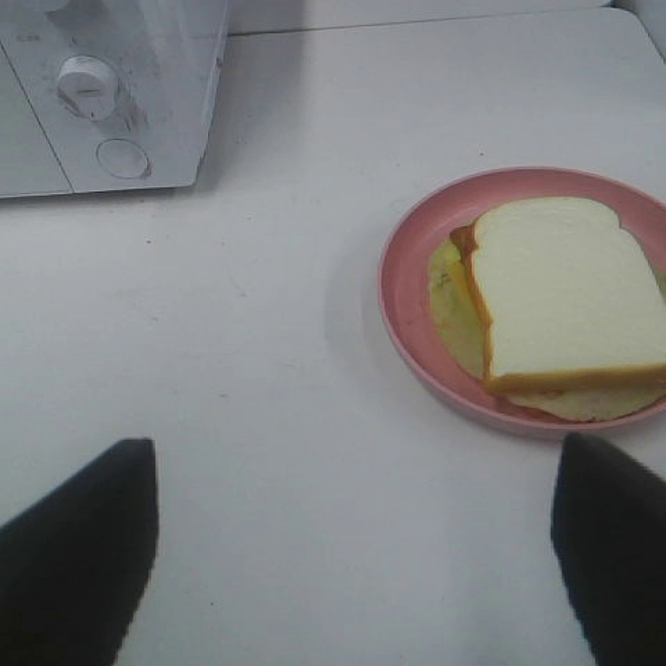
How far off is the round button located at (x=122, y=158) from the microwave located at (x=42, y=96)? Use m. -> Approximately 0.066 meters.
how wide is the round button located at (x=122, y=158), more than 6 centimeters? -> Nope.
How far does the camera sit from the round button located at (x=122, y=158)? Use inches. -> 19.9 inches or so.
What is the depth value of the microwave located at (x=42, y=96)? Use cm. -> It's roughly 46.3 centimeters from the lens.
